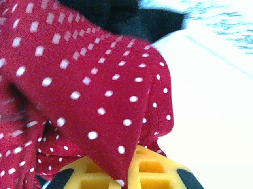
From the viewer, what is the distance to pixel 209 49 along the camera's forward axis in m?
0.362

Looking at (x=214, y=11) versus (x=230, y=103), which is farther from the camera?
(x=230, y=103)

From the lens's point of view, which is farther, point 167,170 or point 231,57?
point 231,57

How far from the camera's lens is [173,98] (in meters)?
0.333

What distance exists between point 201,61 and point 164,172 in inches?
13.93

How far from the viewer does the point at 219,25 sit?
1.000 feet

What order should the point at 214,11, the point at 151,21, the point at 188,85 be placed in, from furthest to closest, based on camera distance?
the point at 188,85
the point at 214,11
the point at 151,21

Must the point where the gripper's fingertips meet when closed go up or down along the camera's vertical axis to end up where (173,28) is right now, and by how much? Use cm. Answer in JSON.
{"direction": "up", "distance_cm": 13.4}

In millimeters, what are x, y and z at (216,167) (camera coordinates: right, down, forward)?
(203, 158, 337)

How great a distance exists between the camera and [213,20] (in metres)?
0.301

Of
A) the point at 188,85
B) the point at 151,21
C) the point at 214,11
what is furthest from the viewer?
the point at 188,85

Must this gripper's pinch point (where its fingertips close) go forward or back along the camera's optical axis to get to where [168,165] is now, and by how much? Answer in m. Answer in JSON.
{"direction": "back", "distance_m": 0.027}

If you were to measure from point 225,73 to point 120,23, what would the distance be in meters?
0.300

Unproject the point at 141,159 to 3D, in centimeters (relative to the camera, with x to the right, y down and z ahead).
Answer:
(0.8, 2.9, 7.1)

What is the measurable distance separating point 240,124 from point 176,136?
6.56 inches

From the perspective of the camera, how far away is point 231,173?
344 millimetres

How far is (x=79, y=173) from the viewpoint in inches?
2.38

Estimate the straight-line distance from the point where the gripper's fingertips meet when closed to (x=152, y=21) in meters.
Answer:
0.201

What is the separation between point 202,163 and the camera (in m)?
0.331

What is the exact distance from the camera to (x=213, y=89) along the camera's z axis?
0.356 meters

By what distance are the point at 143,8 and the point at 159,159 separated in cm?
22.0

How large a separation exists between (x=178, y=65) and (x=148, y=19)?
15.1 cm

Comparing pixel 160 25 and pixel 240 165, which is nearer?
pixel 160 25

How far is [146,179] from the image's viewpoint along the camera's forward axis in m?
0.058

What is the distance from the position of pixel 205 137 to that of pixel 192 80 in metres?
0.130

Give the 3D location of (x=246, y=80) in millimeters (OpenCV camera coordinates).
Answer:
(303, -39, 378)

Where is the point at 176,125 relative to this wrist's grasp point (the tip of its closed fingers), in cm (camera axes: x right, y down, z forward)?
(10.9, 2.9, 23.4)
